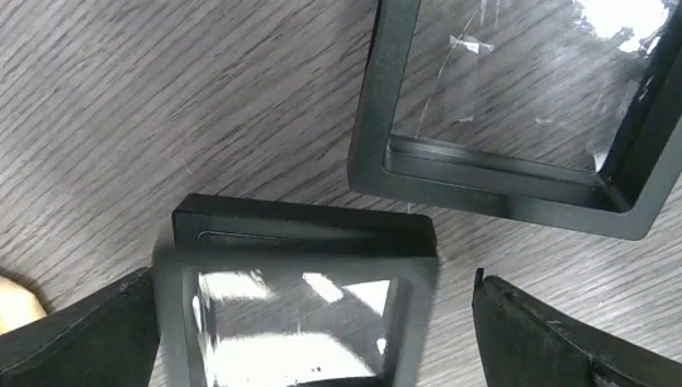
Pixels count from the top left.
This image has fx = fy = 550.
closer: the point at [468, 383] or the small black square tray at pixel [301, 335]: small black square tray at pixel [301, 335]
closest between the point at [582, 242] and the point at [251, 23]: point at [251, 23]
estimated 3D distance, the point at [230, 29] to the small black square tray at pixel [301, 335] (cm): 8.1
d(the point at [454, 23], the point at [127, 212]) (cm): 10.2
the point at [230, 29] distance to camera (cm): 13.0
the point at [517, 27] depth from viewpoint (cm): 12.2
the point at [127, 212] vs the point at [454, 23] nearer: point at [454, 23]
